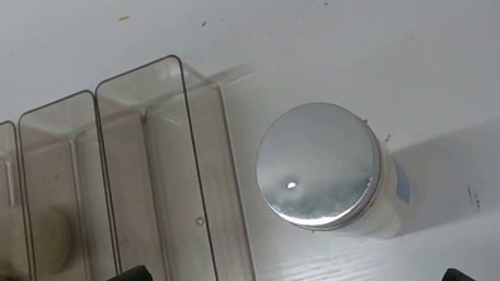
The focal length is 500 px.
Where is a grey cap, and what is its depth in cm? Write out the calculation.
Location: (318, 168)
Endpoints: (318, 103), (318, 228)
Size in pixels = 228 - 103 = 125 px
Actual size: about 5.7 cm
Depth = focal length * actual size / size in pixels = 500 * 5.7 / 125 = 22.8 cm
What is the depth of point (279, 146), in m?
0.23
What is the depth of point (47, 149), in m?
0.47
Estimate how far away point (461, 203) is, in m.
0.34
